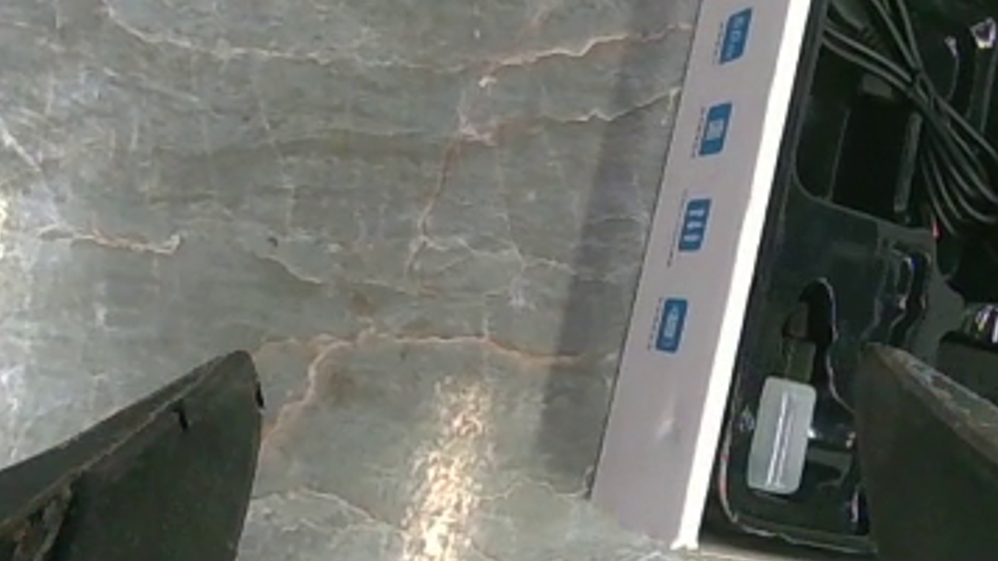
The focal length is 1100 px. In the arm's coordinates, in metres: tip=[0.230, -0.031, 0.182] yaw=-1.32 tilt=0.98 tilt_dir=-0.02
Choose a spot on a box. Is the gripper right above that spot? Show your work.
Box: at (733, 203)
Where the gripper would land: (331, 327)
Gap right in the image: about 0.100 m
Gap up in the image: about 0.033 m
Image right, in the arm's axes = (cos(yaw), sin(yaw)) = (cos(-1.32), sin(-1.32)) = (0.248, -0.969)
Image up, in the arm's axes = (-sin(yaw), cos(yaw)) = (0.969, 0.248)
Move = gap right * image right + gap up * image up = 0.100 * (0.248, -0.969) + 0.033 * (0.969, 0.248) = (0.057, -0.089) m
New position = tip + move = (0.230, -0.031) + (0.057, -0.089) = (0.287, -0.120) m
Distance to move = sqrt(0.057^2 + (-0.089)^2) = 0.106 m
Lined up (within 0.02 m)? 0.106 >= 0.02, so no
